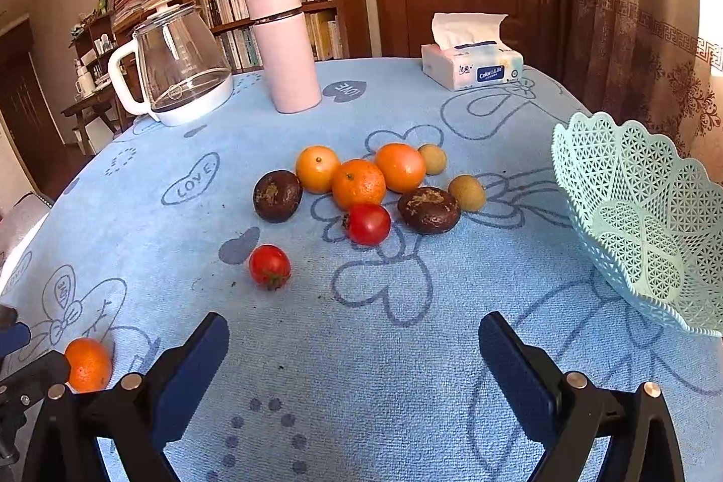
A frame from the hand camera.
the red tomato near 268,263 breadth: 28mm
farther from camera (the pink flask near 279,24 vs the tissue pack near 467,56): the tissue pack
